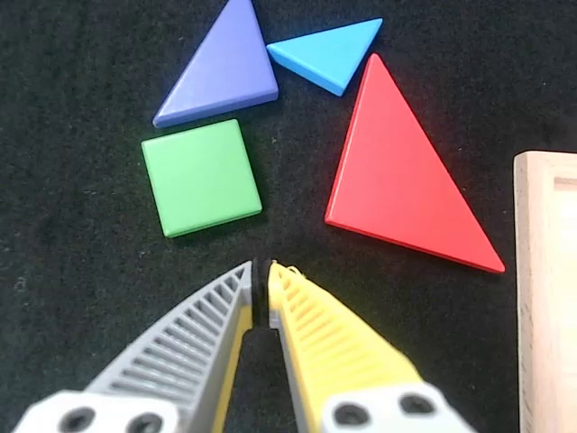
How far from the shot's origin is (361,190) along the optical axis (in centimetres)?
16.3

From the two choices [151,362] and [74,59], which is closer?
[151,362]

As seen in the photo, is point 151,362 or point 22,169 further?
point 22,169

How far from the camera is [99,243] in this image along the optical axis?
0.538 ft

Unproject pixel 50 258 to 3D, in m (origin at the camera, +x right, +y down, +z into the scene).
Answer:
(-0.095, 0.017, 0.163)

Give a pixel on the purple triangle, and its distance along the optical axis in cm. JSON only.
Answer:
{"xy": [226, 72], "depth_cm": 16.4}

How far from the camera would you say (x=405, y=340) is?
0.159 meters

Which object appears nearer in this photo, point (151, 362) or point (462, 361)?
point (151, 362)

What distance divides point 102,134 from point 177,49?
49 millimetres

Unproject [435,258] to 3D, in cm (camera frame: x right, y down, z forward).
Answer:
(5.9, 1.8, 16.5)

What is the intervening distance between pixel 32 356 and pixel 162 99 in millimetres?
114

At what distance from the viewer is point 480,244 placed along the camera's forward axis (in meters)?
0.160

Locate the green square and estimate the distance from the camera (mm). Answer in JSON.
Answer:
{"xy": [202, 178], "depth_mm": 157}

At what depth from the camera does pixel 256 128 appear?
173 millimetres

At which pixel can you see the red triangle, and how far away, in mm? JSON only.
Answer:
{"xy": [397, 185], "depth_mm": 164}

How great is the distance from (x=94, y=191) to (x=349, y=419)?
138 millimetres

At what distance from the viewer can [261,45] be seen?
0.548ft

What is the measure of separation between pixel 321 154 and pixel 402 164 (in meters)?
0.033

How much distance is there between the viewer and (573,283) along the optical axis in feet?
0.530

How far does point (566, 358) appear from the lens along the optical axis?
0.157 meters
